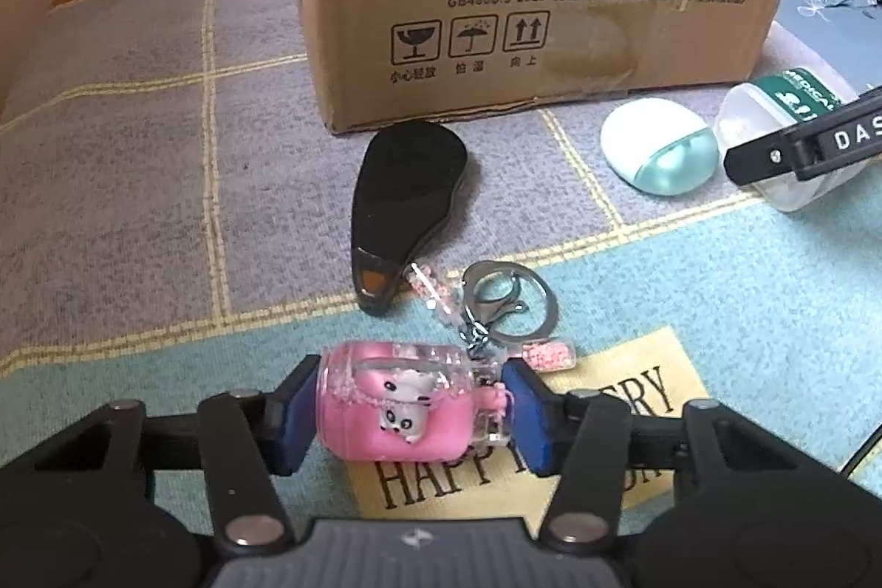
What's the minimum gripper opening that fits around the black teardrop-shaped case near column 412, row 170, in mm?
32
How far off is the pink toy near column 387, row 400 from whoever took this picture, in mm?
128
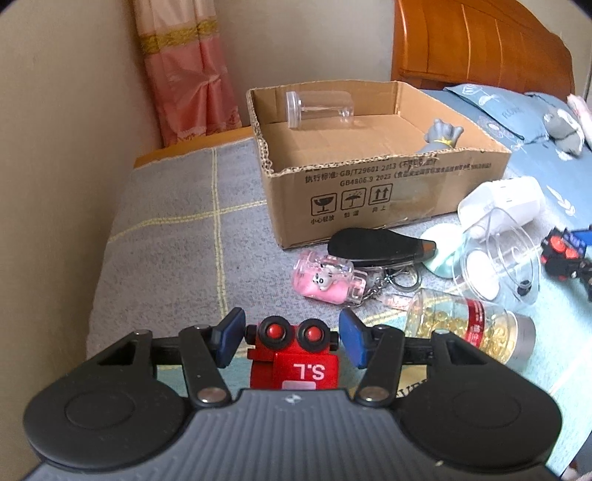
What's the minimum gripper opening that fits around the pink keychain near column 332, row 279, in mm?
31
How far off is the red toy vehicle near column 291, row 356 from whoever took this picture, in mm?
127
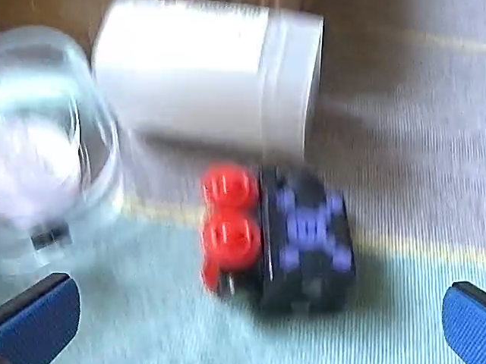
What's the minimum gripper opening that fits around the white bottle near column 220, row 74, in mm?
55
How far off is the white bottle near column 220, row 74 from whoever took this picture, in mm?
197
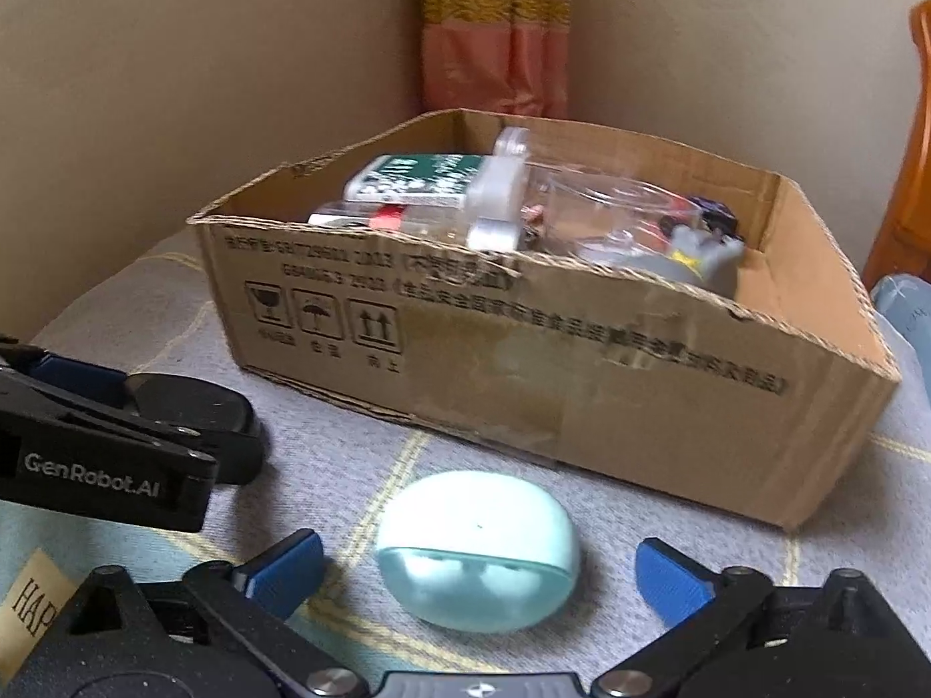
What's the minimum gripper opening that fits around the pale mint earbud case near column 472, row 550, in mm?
57
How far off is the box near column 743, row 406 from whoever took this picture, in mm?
126
